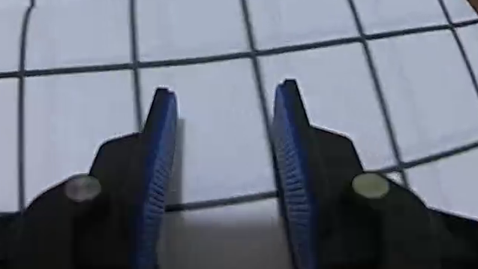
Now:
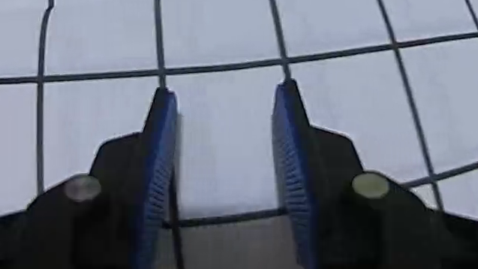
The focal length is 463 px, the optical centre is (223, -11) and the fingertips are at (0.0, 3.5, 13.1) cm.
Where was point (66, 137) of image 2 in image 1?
[46, 129]
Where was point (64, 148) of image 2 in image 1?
[44, 139]
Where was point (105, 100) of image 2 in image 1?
[82, 93]
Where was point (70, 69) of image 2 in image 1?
[50, 64]
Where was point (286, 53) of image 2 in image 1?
[255, 46]
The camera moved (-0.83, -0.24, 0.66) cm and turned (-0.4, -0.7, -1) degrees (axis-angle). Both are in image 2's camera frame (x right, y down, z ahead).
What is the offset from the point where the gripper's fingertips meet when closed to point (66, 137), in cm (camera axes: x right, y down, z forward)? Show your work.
In image 1: (46, 129)
Lens distortion: too large to triangulate
Depth ≈ 13.1 cm
Right of the camera ≈ -4.8 cm
Down from the camera ≈ 4.5 cm
From the fingertips = (right, down, depth) - fingertips = (-4.8, 4.5, 13.1) - (0.0, 3.5, 13.1) = (-4.8, 1.0, 0.0) cm
Is that point where the fingertips would close? maybe
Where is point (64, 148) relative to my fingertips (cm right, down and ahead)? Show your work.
In image 1: (44, 139)
Lens distortion: too large to triangulate
Depth ≈ 12.9 cm
Right of the camera ≈ -4.8 cm
Down from the camera ≈ 4.8 cm
From the fingertips = (right, down, depth) - fingertips = (-4.8, 4.8, 12.9) - (0.0, 3.5, 13.1) = (-4.8, 1.3, -0.2) cm
Is that point where the fingertips would close? maybe
